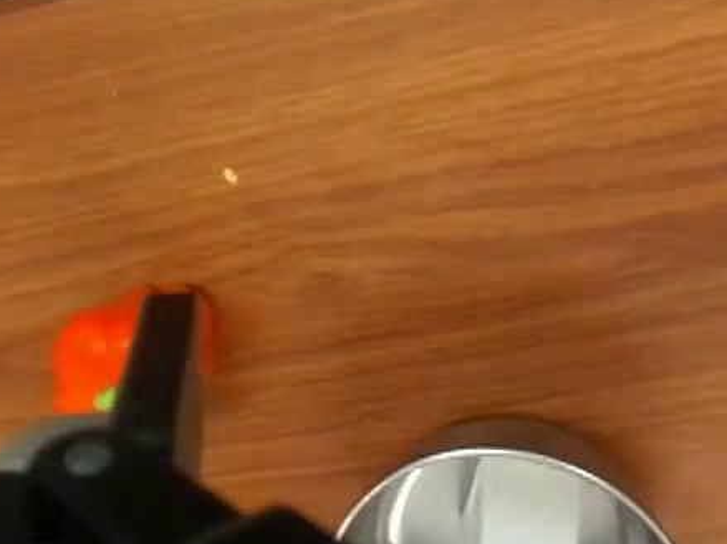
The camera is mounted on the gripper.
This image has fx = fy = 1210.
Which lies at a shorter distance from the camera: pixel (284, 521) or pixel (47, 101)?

Closer: pixel (284, 521)

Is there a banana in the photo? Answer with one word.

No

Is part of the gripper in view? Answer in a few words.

Yes, at the lower left.

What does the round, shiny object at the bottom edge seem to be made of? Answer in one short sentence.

It seems to be made of metal.

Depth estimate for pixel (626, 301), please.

That's 406 millimeters.

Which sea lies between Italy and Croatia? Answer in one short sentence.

The Adriatic Sea lies between Italy and Croatia.

